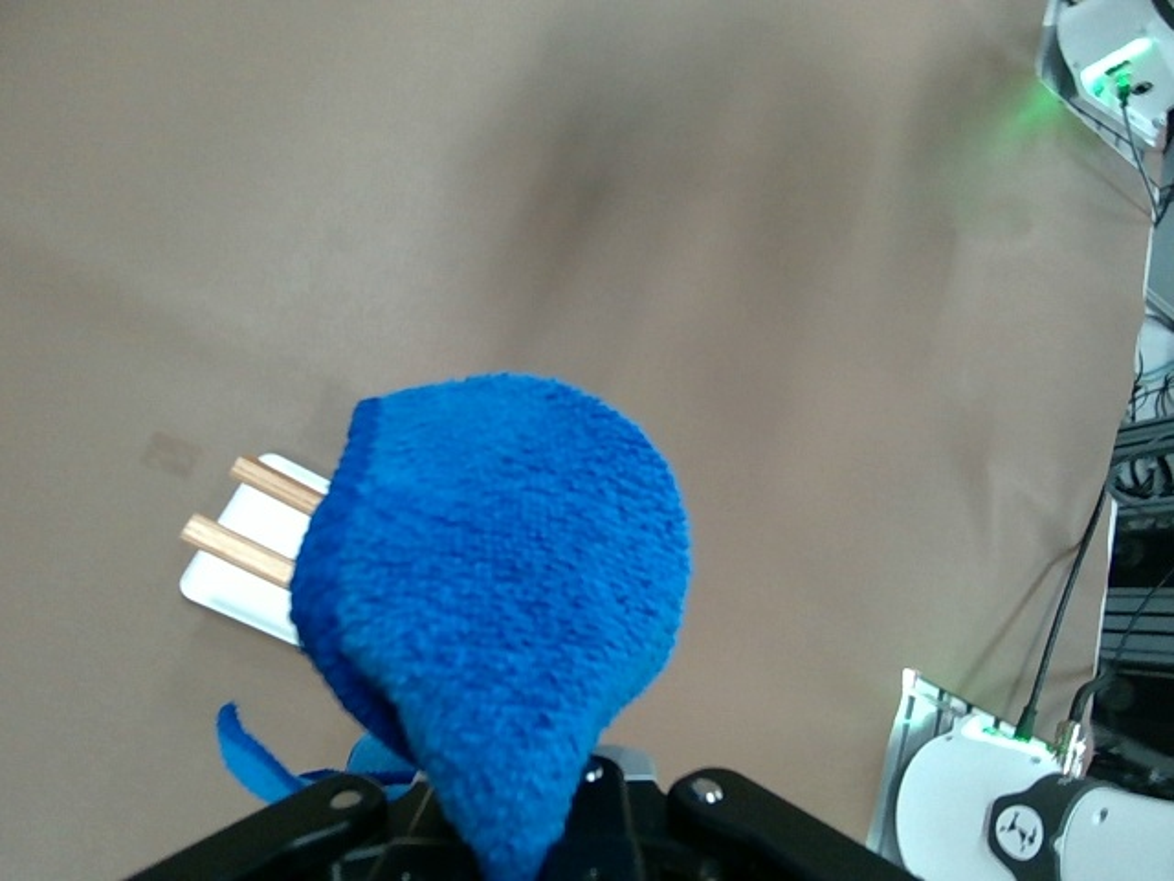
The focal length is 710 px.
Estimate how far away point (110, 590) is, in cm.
43.8
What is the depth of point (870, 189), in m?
0.791
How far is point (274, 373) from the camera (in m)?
0.502
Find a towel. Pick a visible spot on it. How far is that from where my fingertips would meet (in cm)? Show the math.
Where the fingertips would meet: at (547, 717), depth: about 16.4 cm
Towel: at (496, 586), depth: about 9.8 cm
Forward = object depth - fingertip depth = 9.8 - 16.4 = -6.6 cm
Right of the fingertips: about -0.3 cm
Down from the fingertips: about -4.3 cm
Straight-line distance = sqrt(forward^2 + right^2 + down^2) = sqrt((-6.6)^2 + (-0.3)^2 + (-4.3)^2) = 7.9 cm
